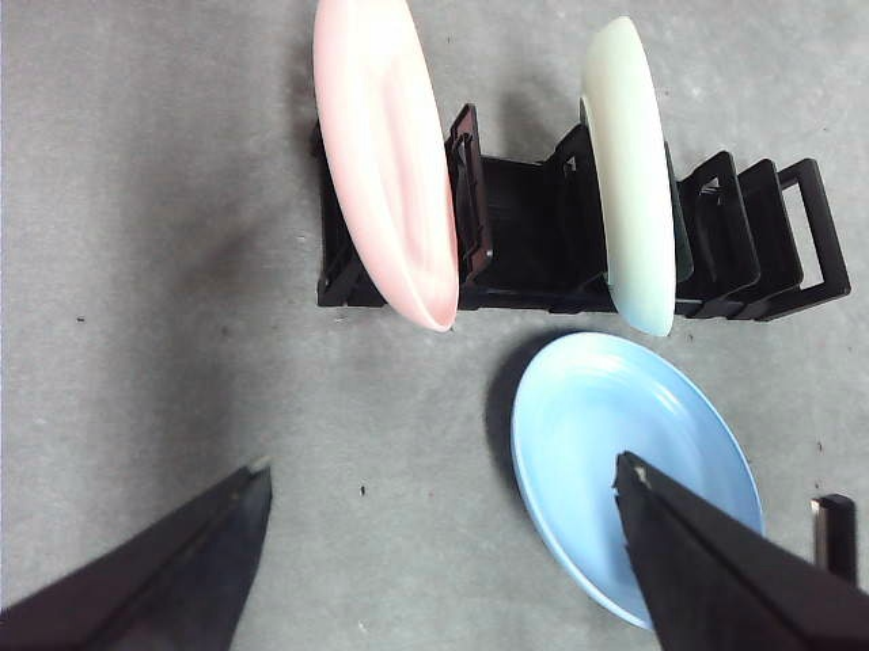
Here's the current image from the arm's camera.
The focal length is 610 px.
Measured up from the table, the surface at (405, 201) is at 6.5 centimetres.
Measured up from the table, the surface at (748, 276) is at 6.7 centimetres.
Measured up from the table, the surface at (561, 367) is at 1.9 centimetres.
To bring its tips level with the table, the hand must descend 25.0 centimetres.
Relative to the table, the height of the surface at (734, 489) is 3.9 centimetres.
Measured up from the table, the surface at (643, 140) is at 15.5 centimetres.
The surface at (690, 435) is 2.3 centimetres above the table.
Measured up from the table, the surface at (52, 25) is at 0.0 centimetres.
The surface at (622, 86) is 15.5 centimetres above the table.
